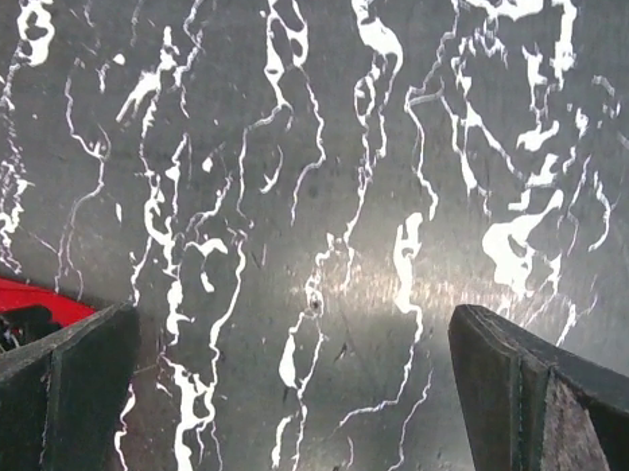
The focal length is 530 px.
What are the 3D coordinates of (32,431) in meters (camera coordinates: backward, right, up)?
(-0.092, -0.049, -0.034)

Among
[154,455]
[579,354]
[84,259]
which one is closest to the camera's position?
[579,354]

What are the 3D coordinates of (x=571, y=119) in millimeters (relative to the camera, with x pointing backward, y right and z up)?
(-280, 137, 62)

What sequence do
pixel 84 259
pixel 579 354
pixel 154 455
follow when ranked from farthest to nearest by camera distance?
pixel 84 259 → pixel 154 455 → pixel 579 354

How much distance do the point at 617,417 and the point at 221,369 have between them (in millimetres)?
245

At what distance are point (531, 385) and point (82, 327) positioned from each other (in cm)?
9.5

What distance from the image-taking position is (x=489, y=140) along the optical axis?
0.285m

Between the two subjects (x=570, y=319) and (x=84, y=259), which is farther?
(x=84, y=259)

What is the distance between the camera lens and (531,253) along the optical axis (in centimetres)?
27.3

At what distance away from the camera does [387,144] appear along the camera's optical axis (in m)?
0.294

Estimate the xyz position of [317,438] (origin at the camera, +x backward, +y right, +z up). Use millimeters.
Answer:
(-275, 2, -107)

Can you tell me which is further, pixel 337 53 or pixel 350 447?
pixel 337 53

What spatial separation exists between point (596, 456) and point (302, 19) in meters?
0.293

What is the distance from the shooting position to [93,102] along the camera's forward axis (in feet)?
1.072

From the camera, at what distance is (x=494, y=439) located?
111mm

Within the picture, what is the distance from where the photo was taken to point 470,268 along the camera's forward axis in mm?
277

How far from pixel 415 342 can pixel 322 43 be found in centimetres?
17.7

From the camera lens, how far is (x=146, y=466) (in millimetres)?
287

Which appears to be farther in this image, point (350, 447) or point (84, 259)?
point (84, 259)

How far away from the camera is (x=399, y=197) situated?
28.8cm

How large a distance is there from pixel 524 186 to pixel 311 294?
127 mm

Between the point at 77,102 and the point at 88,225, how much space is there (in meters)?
0.078

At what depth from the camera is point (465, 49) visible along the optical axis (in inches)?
11.64
